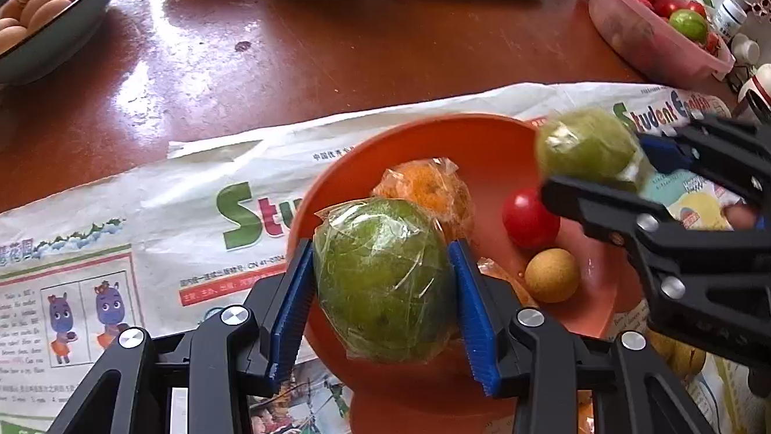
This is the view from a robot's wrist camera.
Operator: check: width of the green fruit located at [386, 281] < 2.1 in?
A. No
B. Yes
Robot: B
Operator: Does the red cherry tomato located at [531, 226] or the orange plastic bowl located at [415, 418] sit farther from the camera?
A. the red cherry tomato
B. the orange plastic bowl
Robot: A
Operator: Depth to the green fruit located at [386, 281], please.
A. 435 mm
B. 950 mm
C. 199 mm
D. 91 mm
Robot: D
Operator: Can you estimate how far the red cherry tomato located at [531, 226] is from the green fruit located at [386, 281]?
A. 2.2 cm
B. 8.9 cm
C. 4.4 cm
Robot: B
